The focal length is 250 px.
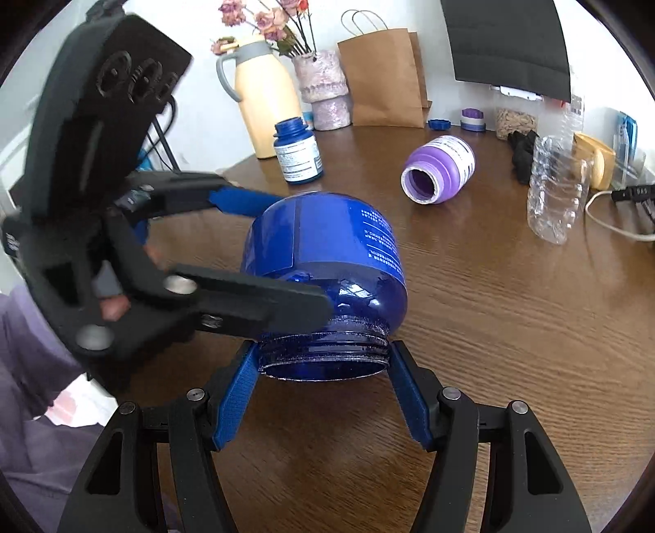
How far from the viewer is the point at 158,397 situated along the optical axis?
0.511ft

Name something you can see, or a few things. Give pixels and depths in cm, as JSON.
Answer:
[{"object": "yellow thermos", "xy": [267, 103], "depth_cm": 43.7}]

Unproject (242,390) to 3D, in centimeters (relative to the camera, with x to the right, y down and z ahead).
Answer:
(-3.2, 4.3, 8.7)

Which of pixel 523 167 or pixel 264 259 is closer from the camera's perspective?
pixel 264 259

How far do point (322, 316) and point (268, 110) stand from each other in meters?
0.537

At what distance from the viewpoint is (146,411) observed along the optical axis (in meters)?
0.063

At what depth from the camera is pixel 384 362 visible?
0.099 m

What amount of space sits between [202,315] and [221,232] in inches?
11.10

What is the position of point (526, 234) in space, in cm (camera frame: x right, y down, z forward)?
(19.6, -4.2, 18.4)

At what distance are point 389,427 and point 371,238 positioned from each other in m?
0.099

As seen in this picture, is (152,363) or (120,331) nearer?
(120,331)

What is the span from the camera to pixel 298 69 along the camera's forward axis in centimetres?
48.6

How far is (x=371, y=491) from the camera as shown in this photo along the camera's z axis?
9.1 centimetres

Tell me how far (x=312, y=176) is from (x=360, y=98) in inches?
15.39

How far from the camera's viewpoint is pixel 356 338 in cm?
9.2

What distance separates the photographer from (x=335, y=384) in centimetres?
14.1

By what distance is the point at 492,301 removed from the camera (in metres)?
0.151
